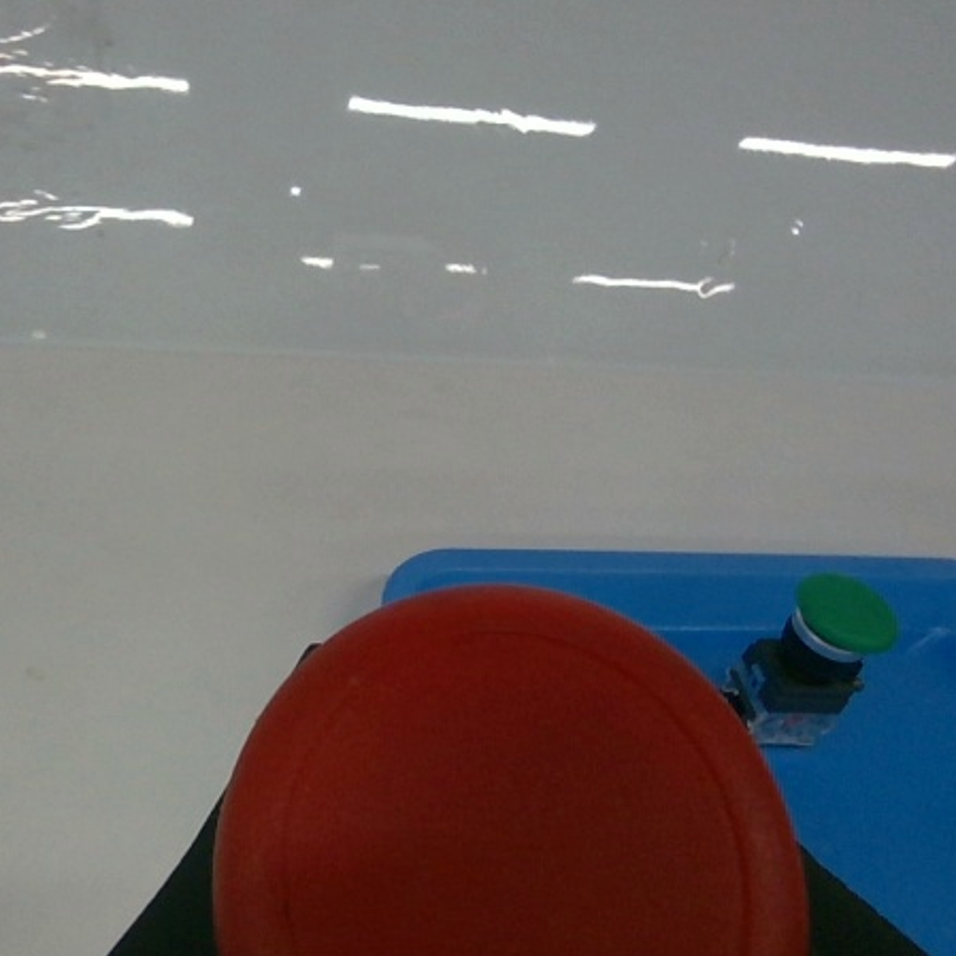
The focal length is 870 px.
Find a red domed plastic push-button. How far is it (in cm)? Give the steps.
Location: (495, 782)
Endpoints: (233, 780), (771, 780)
Apparent span = 771 - 233 = 538 px
True span ~ 3.9 cm
Distance = focal length * true span / apparent span = 870 * 3.9 / 538 = 6.3 cm
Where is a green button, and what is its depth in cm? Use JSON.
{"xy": [844, 612], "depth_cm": 32.5}
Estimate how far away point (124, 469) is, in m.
0.453
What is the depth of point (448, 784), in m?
0.067
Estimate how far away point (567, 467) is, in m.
0.505
